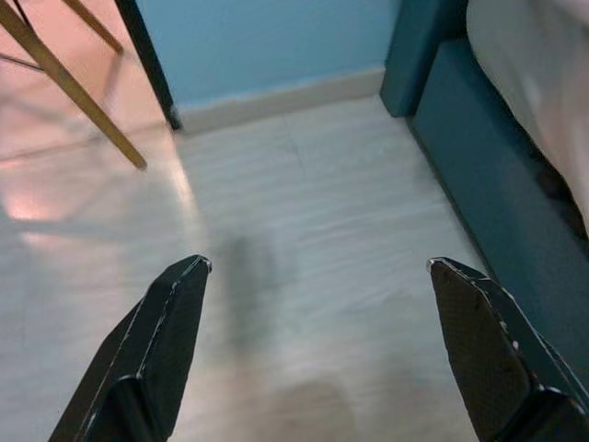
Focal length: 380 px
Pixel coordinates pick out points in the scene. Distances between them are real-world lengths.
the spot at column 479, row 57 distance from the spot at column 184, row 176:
53.6 cm
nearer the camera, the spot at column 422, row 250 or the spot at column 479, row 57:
The spot at column 479, row 57
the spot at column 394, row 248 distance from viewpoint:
66.4 cm
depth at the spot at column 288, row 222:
68.8 cm
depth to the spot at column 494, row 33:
45.2 cm
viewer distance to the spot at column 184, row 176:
73.8 cm
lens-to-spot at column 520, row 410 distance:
6.7 cm
